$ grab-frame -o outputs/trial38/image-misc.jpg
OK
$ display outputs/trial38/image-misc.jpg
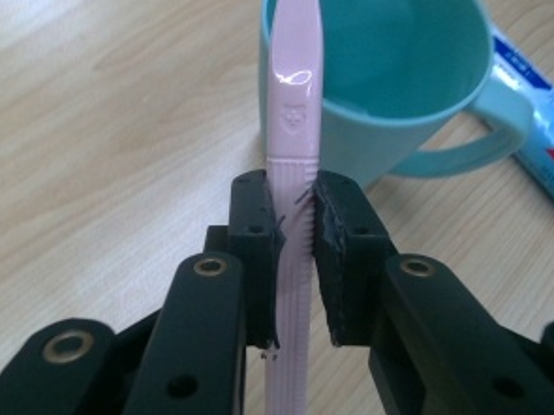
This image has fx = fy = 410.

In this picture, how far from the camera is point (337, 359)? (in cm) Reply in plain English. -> Its depth is about 20.9 cm.
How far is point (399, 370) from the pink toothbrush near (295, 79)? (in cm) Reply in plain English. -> Just about 6.1 cm.
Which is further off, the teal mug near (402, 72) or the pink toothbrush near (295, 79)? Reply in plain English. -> The more distant is the teal mug.
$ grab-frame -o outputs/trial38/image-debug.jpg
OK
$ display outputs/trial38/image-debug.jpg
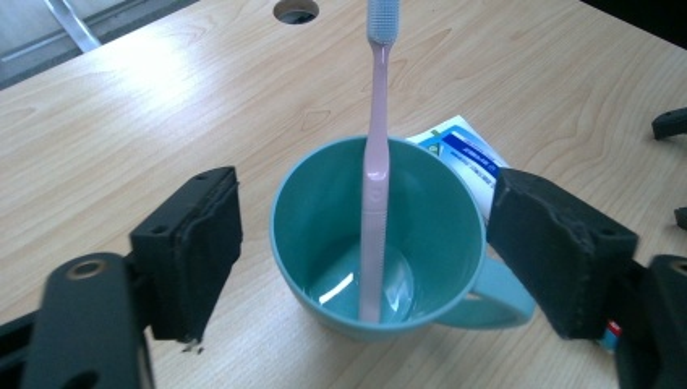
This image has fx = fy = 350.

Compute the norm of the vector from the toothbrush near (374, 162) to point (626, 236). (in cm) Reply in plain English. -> I'd say 10.1 cm.
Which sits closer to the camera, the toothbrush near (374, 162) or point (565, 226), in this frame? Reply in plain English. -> Point (565, 226), it seems.
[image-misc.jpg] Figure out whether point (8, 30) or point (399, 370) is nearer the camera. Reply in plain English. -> Pretty sure it's point (399, 370).
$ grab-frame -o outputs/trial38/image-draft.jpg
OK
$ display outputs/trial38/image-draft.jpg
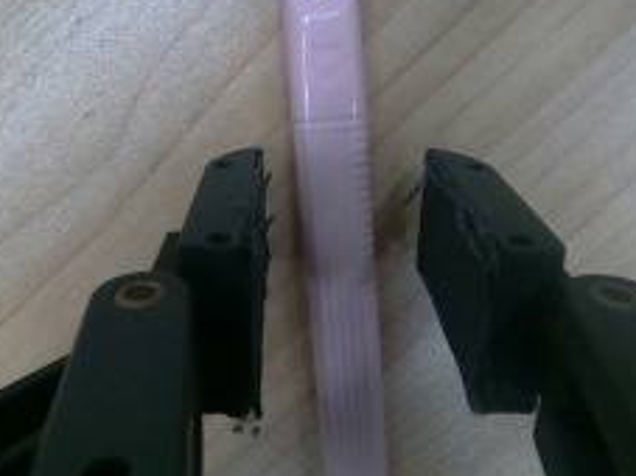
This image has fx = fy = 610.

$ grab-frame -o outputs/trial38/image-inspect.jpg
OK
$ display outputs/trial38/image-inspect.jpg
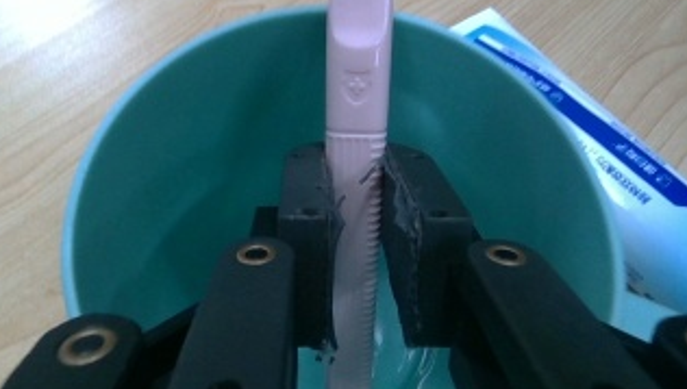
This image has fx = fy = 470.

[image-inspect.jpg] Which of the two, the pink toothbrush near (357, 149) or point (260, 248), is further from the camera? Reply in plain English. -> It would be the pink toothbrush near (357, 149).
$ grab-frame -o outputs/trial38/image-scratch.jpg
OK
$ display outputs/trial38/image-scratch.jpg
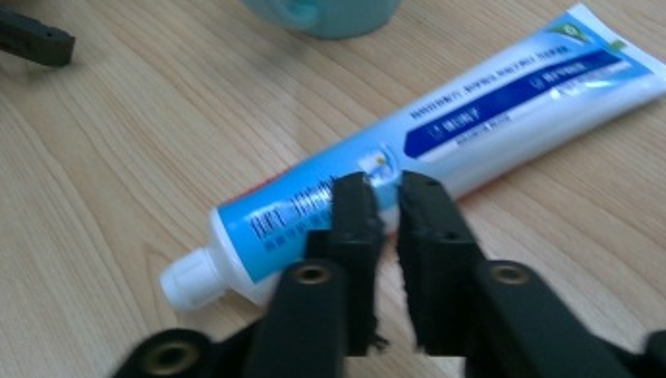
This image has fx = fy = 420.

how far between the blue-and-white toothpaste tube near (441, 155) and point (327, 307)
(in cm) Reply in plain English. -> Around 9.2 cm, point to point.
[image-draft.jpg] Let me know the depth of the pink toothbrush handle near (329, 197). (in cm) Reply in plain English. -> About 10.7 cm.
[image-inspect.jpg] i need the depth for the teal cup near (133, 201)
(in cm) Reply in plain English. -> It's roughly 9.0 cm from the lens.
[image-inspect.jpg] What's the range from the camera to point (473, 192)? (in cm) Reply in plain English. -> About 10.5 cm.
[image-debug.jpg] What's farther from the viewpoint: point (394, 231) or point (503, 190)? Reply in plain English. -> I think point (394, 231).
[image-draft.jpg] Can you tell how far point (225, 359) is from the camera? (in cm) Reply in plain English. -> About 7.9 cm from the camera.
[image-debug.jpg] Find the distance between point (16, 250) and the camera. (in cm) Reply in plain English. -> Roughly 23.8 cm.
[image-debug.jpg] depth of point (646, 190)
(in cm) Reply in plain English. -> That's 27.3 cm.
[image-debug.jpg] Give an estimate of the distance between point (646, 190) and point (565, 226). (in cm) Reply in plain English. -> Close to 27.0 cm.
